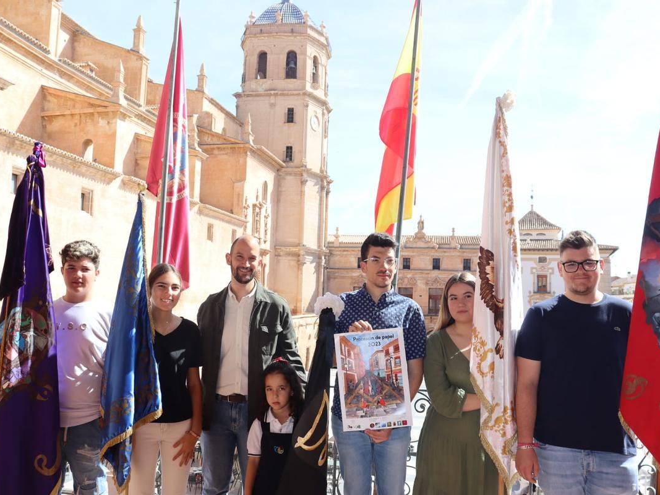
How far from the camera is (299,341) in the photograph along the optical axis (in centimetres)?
2912

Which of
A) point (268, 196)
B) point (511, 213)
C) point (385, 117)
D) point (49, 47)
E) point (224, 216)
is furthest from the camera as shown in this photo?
point (268, 196)

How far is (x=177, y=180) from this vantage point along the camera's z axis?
642 centimetres

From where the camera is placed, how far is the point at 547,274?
37628 mm

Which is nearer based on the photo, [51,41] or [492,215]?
[492,215]

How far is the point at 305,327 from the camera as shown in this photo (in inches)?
1192

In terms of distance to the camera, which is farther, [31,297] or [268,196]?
[268,196]

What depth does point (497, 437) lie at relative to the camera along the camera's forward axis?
2995 mm

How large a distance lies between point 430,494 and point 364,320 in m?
1.13

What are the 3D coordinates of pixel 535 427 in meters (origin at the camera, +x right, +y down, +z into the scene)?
(1.20, 1.04, 3.02)

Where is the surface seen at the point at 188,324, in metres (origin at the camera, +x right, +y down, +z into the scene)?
(-0.97, 0.53, 3.60)

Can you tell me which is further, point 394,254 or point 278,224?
point 278,224

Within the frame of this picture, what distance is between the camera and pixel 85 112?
1847 centimetres

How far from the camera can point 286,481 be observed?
126 inches

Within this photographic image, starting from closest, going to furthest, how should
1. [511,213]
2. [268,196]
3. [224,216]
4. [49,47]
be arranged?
[511,213] < [49,47] < [224,216] < [268,196]

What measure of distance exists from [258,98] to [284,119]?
8.52 feet

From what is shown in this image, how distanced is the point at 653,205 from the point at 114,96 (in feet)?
62.2

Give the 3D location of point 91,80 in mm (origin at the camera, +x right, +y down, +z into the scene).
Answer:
(-9754, -6830, 21468)

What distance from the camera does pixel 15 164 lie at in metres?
12.9

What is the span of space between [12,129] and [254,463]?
17.8 metres

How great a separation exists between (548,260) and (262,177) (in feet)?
70.3

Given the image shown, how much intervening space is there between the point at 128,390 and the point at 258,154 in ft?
96.9

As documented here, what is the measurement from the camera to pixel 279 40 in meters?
38.2
